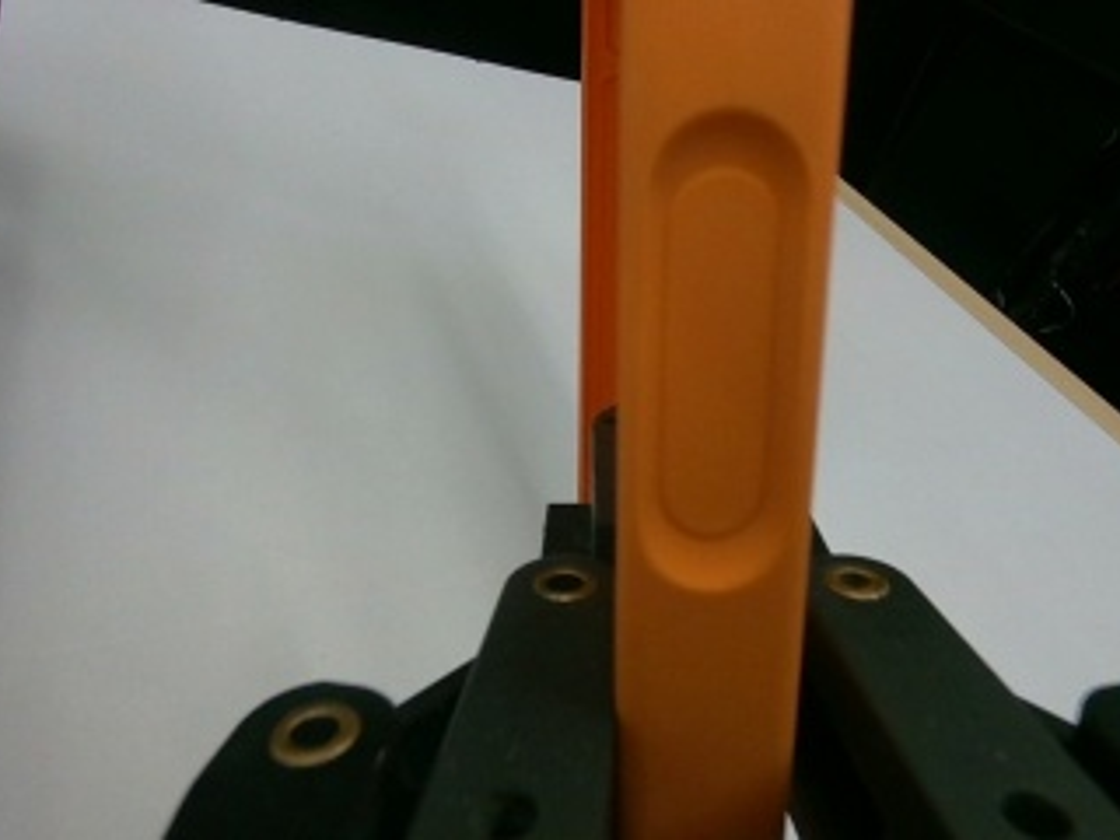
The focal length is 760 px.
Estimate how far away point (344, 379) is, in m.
0.25
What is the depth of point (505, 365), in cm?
27.9
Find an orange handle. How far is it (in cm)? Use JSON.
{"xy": [733, 61], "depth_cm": 4.2}
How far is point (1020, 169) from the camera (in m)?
1.52
